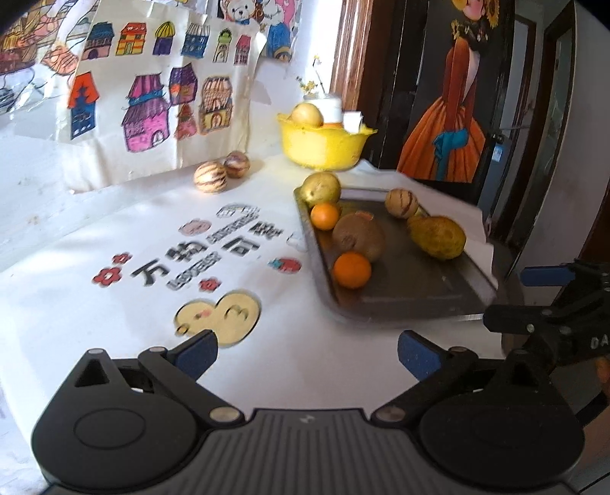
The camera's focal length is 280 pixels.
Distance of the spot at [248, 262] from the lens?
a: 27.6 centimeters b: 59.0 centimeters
a
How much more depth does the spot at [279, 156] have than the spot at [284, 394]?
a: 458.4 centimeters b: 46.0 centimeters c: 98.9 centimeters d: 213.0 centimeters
b
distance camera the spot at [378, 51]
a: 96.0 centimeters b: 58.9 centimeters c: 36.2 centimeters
b
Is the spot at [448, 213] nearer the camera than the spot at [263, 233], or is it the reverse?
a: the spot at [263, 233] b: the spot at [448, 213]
a
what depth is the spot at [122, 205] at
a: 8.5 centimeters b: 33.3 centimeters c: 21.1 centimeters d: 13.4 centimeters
b
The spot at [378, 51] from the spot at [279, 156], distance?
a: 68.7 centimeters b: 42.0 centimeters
b
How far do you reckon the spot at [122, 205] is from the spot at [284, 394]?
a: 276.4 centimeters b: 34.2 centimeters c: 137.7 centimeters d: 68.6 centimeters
b
